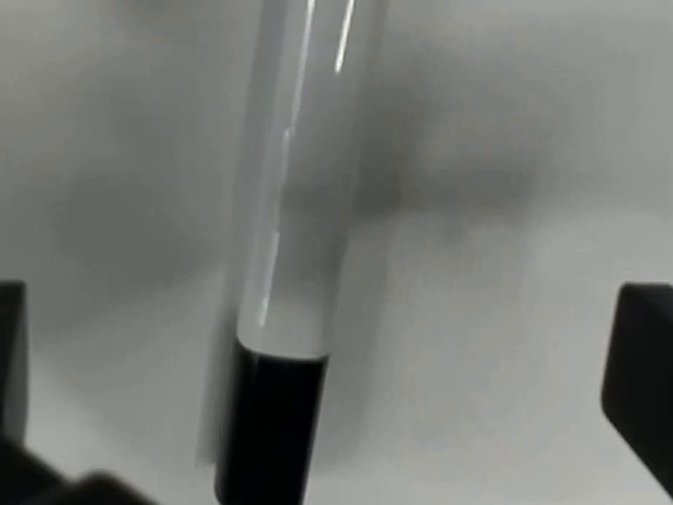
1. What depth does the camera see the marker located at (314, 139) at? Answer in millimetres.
206
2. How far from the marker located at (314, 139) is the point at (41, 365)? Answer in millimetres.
75
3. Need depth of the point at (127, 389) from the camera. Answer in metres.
0.226
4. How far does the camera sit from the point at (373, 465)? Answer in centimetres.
24.4
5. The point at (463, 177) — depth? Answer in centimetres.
22.6
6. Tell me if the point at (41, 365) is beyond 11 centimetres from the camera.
Yes.
